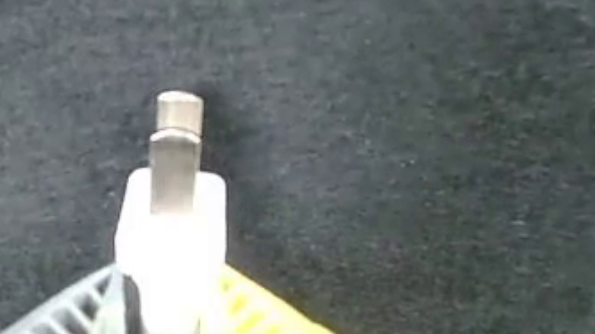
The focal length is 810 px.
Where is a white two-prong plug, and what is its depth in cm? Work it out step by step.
Location: (168, 254)
Opposite edges: (115, 257), (224, 257)
Size in pixels = 224 − 115 = 109 px
Real size ≈ 1.6 cm
Distance = focal length × real size ÷ size in pixels = 810 × 1.6 ÷ 109 = 11.9 cm
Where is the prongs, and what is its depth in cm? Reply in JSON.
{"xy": [175, 147], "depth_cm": 11.0}
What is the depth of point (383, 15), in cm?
11.9
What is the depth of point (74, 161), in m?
0.13
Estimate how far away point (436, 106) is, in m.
0.12
